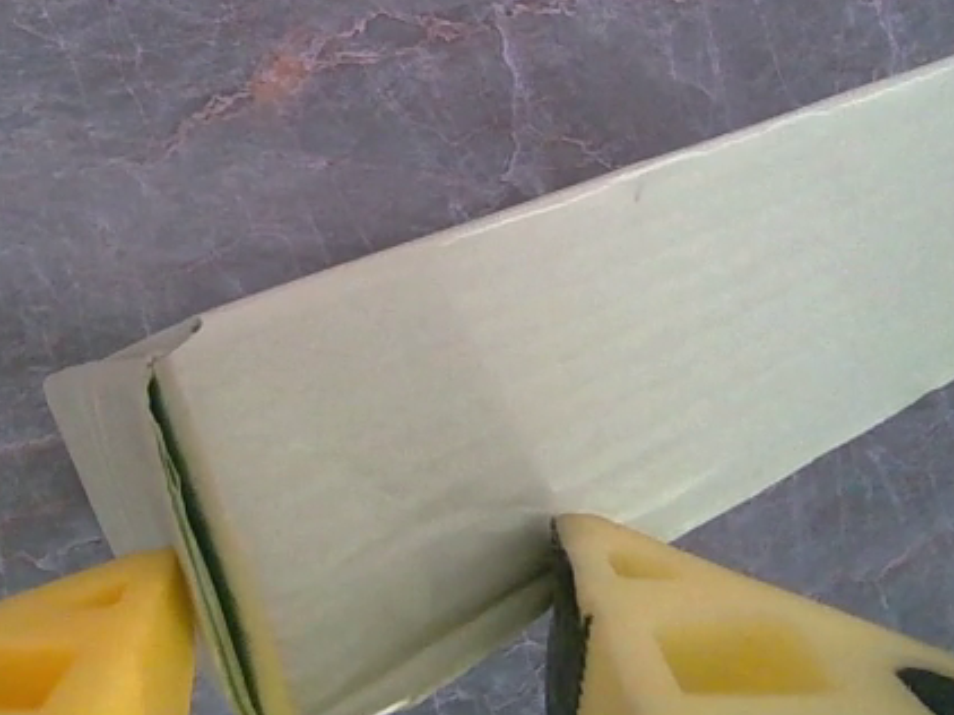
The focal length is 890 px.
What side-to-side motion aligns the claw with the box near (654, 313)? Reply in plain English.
About 3.4cm to the right, I think.
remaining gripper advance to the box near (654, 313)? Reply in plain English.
The box near (654, 313) is 2.2cm ahead.
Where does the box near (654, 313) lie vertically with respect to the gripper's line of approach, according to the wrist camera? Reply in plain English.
The box near (654, 313) is 1.9cm up.
